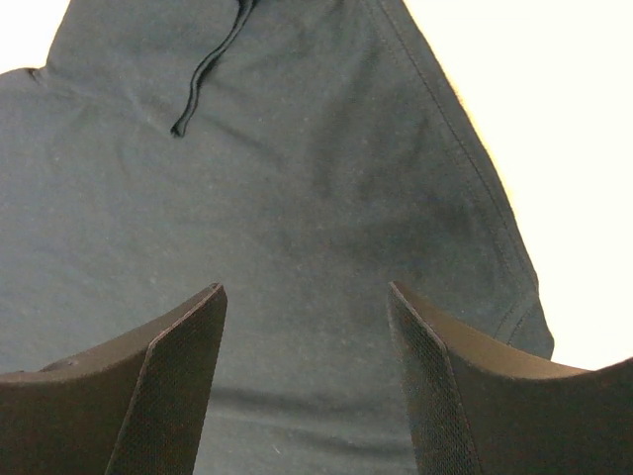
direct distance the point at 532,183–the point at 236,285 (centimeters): 17.5
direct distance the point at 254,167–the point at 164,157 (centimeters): 6.5
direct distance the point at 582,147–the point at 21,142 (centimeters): 36.0
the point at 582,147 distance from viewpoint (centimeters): 16.1
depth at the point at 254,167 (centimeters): 22.1
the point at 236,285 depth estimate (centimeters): 24.9
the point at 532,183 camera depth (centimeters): 17.2
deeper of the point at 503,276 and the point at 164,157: point at 164,157
